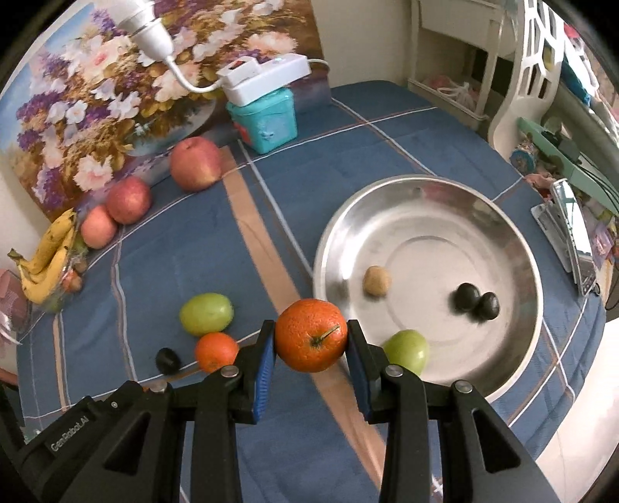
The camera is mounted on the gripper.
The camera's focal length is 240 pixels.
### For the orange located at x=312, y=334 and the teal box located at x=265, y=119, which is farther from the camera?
the teal box

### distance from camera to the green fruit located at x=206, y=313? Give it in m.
0.191 m

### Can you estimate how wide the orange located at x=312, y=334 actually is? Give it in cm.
3.3 cm

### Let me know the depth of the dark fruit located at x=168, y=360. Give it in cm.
18.7 cm

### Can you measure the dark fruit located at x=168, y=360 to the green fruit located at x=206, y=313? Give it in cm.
6.9 cm

